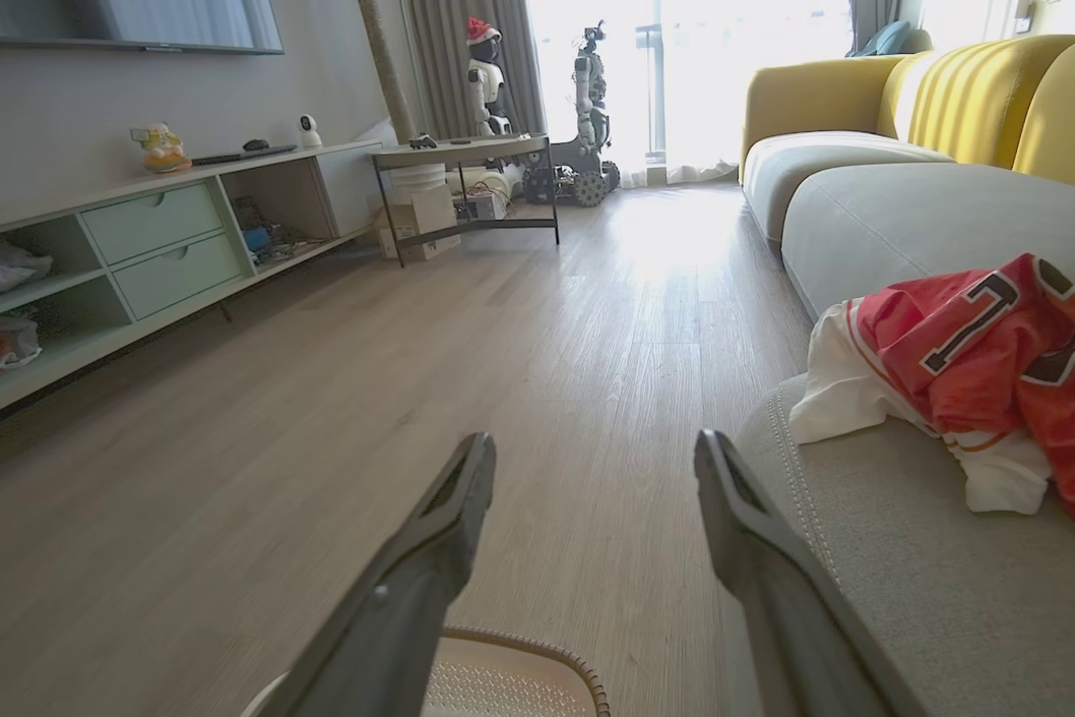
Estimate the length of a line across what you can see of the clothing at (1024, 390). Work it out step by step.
True size ≈ 13.1 cm
Endpoints: (978, 510), (1068, 279)
Apparent size = √((1068 − 978)² + (510 − 279)²) = 248 px
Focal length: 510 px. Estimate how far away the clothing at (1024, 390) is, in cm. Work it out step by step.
Distance from the camera = focal length × true size / apparent size = 510 × 13.1 / 248 = 26.9 cm
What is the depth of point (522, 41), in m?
3.567
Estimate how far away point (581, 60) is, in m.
3.127
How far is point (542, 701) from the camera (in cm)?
46.5
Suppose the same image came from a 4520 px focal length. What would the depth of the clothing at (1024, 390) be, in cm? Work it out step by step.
Distance from the camera = focal length × true size / apparent size = 4520 × 13.1 / 248 = 238.8 cm
